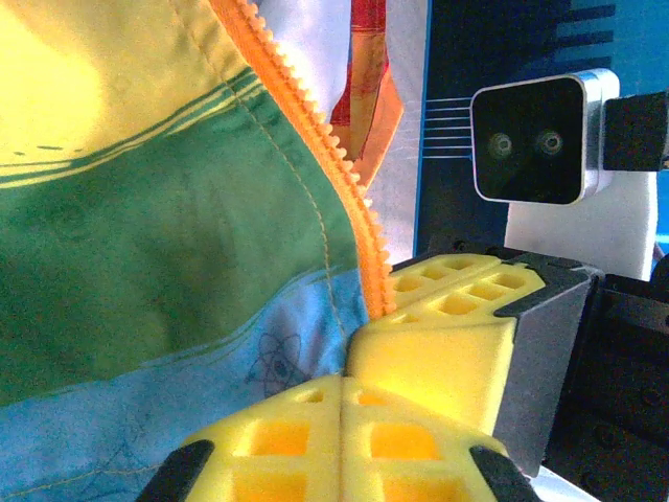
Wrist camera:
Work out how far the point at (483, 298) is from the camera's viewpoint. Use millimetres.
I'd say 117 mm.
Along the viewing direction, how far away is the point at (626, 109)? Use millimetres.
It's 122 mm away.
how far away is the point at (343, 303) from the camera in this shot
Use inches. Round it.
The point at (343, 303) sits about 4 in away.
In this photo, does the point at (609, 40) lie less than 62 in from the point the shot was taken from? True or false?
True.
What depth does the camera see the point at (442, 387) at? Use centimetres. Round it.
Estimated at 10 cm.
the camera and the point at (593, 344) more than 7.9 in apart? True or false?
False.
